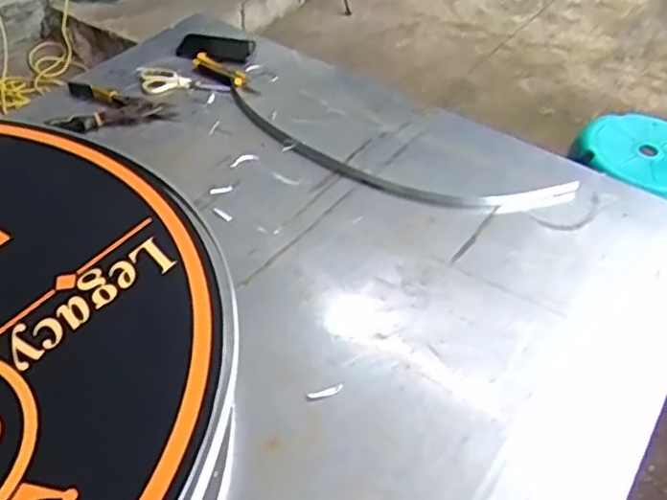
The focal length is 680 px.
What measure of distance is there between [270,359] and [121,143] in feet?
2.040

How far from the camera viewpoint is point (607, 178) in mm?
1258

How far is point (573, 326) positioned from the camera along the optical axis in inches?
39.75

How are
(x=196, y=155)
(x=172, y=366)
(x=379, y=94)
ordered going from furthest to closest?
(x=379, y=94) > (x=196, y=155) > (x=172, y=366)

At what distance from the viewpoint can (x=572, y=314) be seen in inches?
40.34

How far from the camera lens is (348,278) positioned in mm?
1066

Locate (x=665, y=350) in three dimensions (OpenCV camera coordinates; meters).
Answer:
(0.465, 0.140, 0.946)

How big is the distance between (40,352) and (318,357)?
36.7 cm

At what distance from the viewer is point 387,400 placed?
2.956 ft

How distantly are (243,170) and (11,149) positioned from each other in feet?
1.324

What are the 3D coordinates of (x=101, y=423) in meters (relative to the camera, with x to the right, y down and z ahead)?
(-0.231, 0.173, 0.670)

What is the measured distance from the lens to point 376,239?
44.02 inches

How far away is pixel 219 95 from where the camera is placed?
145.5 centimetres

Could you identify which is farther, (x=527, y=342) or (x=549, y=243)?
(x=549, y=243)

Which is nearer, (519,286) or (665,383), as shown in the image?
(665,383)

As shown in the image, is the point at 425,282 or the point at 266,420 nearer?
the point at 266,420

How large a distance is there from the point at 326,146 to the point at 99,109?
47.5 cm

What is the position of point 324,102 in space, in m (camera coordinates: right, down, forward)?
(-0.020, -0.325, 1.480)

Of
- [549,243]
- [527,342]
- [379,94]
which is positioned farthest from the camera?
[379,94]

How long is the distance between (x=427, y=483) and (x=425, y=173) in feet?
2.111

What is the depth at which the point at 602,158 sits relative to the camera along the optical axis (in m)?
1.459

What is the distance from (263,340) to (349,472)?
0.223 m

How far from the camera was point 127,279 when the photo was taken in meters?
0.813
